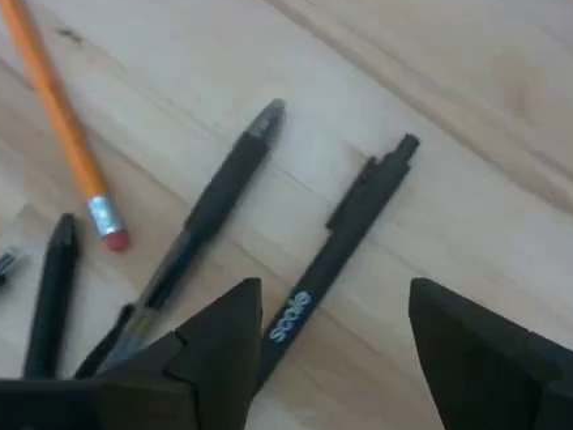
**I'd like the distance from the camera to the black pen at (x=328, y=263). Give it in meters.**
Roughly 0.140 meters

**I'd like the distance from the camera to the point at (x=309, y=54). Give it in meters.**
Roughly 0.155 meters

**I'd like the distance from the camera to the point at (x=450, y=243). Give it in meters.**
Roughly 0.143 meters

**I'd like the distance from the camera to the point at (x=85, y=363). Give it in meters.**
Roughly 0.146 meters

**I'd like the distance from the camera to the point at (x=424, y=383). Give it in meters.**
Roughly 0.139 meters

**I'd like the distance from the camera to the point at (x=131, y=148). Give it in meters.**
Roughly 0.156 meters

